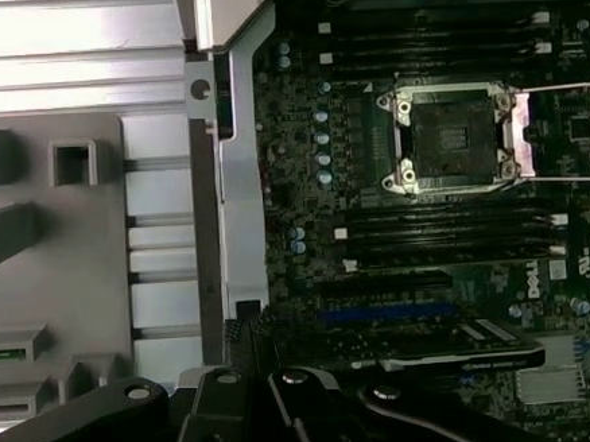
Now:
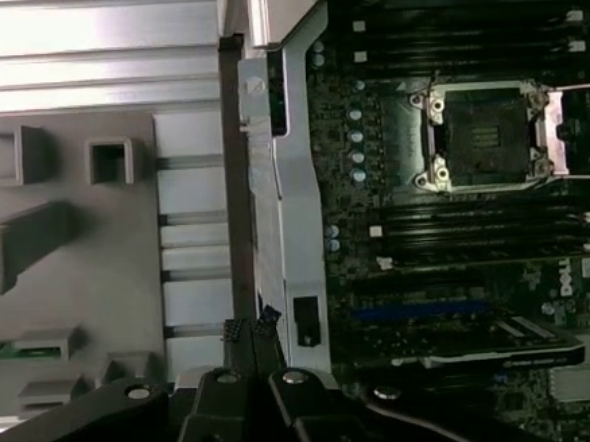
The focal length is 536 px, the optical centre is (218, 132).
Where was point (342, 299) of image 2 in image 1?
[309, 301]
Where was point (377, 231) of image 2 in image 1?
[342, 233]
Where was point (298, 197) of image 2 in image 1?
[243, 200]
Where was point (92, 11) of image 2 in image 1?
[60, 13]
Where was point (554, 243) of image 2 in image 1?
[520, 245]
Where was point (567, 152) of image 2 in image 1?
[535, 154]
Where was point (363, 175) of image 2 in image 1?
[329, 177]
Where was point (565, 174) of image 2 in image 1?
[531, 176]
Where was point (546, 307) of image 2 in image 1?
[513, 310]
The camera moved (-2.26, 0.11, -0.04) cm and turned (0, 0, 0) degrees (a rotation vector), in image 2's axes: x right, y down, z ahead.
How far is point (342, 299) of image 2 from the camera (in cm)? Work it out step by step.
In image 1: (309, 301)
Lens distortion: small
Corrected for the turn = (309, 301) rotated by (0, 0, 0) degrees = (309, 301)
Shift in x = 309 - 342 = -33 px
Pixels from centre = 309 - 218 = 91 px
Depth = (focal length * move right - pixels from centre * move ahead) / shift = (536 * (-2.26) - 91 * (-0.04)) / (-33) = (-1211.36 - (-3.64)) / (-33) = -1207.72 / (-33) = 36.6 cm
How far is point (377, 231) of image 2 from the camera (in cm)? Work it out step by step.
In image 1: (342, 233)
Lens distortion: small
Corrected for the turn = (342, 233) rotated by (0, 0, 0) degrees = (342, 233)
Shift in x = 342 - 377 = -35 px
Pixels from centre = 342 - 218 = 124 px
Depth = (focal length * move right - pixels from centre * move ahead) / shift = (536 * (-2.26) - 124 * (-0.04)) / (-35) = (-1211.36 - (-4.96)) / (-35) = -1206.4 / (-35) = 34.5 cm
